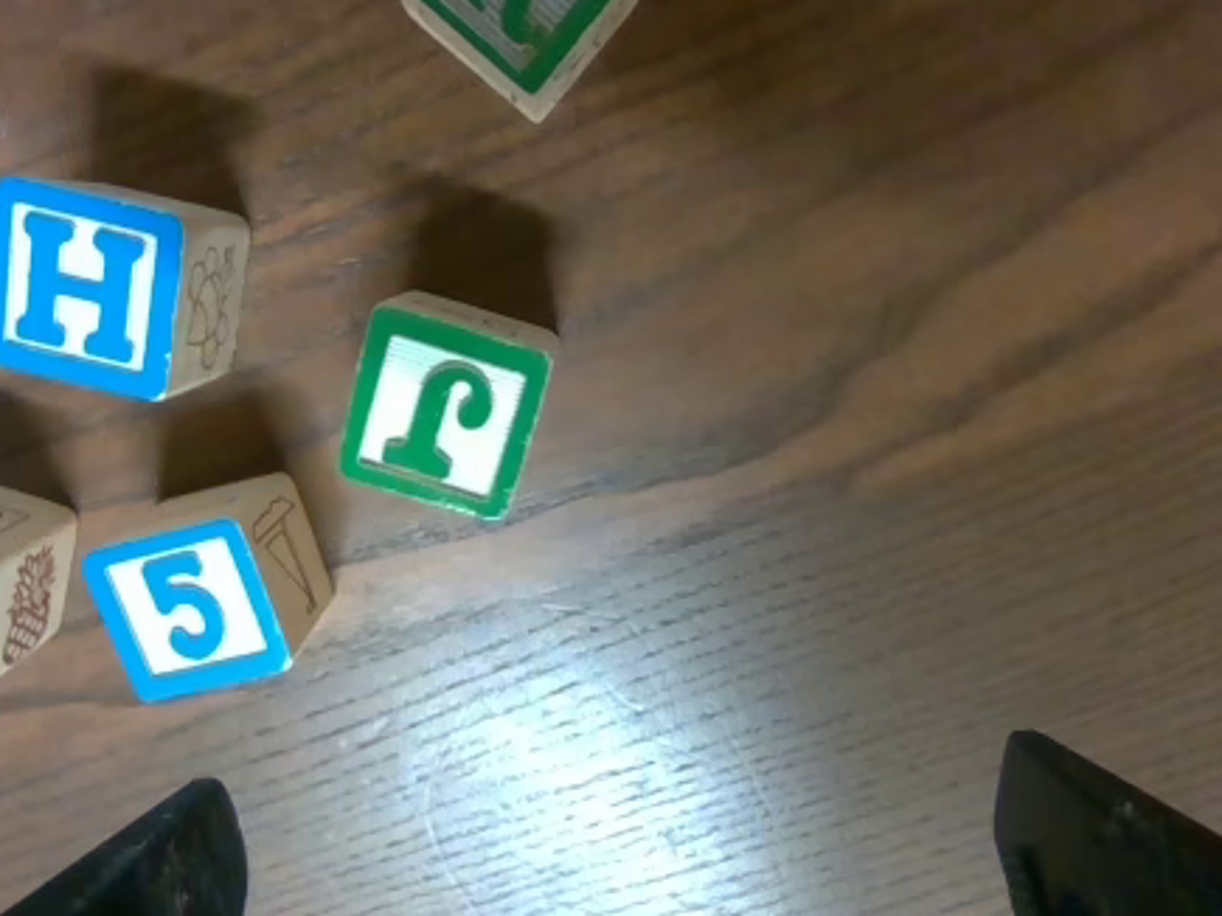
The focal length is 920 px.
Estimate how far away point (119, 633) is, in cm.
16.0
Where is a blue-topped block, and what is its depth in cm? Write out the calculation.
Pixel: (113, 268)
Edges: (95, 388), (127, 192)
Span in the image = √((127 − 95)² + (388 − 192)²) = 199 px
True span ≈ 3.2 cm
Depth = focal length × true span / span in the image = 920 × 3.2 / 199 = 14.8 cm
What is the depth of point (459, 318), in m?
0.15
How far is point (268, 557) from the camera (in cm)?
16.3
